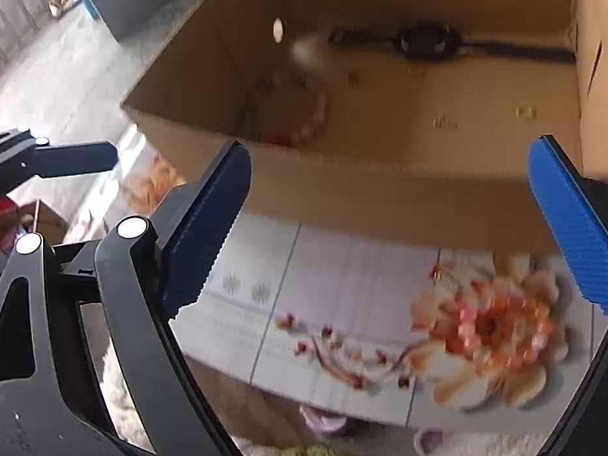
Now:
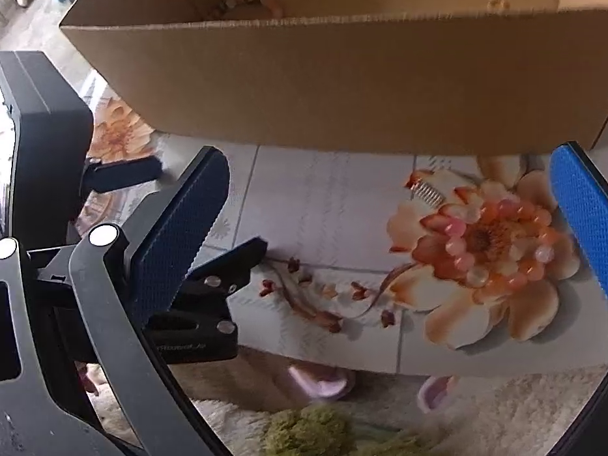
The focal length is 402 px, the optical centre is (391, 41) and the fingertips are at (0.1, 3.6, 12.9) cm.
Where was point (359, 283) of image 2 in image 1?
[382, 352]
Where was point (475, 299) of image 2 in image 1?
[477, 372]
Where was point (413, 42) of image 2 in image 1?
[444, 189]
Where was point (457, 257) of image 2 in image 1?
[467, 337]
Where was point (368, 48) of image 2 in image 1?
[407, 187]
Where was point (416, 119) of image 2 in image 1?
[443, 228]
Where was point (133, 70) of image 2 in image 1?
[184, 152]
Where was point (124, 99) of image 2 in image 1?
[170, 162]
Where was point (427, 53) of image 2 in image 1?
[455, 195]
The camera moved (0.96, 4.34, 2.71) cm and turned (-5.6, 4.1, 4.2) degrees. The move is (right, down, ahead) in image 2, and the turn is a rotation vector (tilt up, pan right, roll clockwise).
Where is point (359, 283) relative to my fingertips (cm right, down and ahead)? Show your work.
In image 1: (382, 352)
Lens distortion: too large to triangulate
Depth ≈ 16.8 cm
Right of the camera ≈ -1.6 cm
Down from the camera ≈ 11.7 cm
Offset = (right, down, depth) − fingertips = (-1.6, 11.7, 16.8) − (0.1, 3.6, 12.9) = (-1.7, 8.1, 3.9) cm
Would the fingertips close on that exact spot? no
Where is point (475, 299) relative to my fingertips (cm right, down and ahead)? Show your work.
In image 1: (477, 372)
Lens distortion: too large to triangulate
Depth ≈ 15.4 cm
Right of the camera ≈ 3.8 cm
Down from the camera ≈ 11.9 cm
Offset = (right, down, depth) − fingertips = (3.8, 11.9, 15.4) − (0.1, 3.6, 12.9) = (3.7, 8.3, 2.5) cm
Would the fingertips close on that exact spot? no
